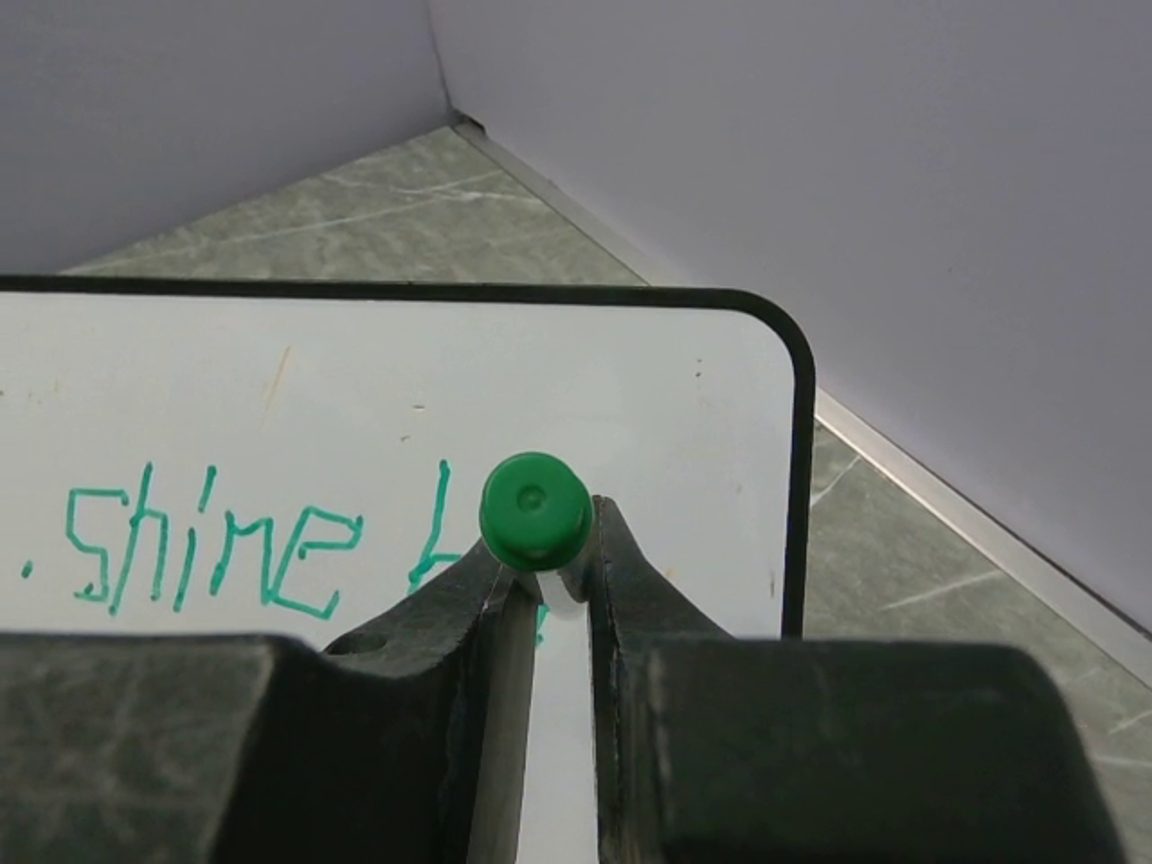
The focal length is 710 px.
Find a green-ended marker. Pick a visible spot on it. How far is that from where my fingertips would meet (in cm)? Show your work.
Where the fingertips would meet: pixel (565, 516), depth ≈ 14.9 cm
Green-ended marker: pixel (533, 510), depth ≈ 9.4 cm
Ahead = object depth − fingertip depth = 9.4 − 14.9 = -5.5 cm
Right of the fingertips ≈ -0.2 cm
Down from the fingertips ≈ -0.8 cm
Total distance = √(ahead² + right² + down²) = √((-5.5)² + (-0.2)² + (-0.8)²) = 5.6 cm
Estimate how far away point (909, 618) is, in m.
0.341
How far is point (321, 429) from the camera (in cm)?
22.2
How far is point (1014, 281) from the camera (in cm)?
31.7
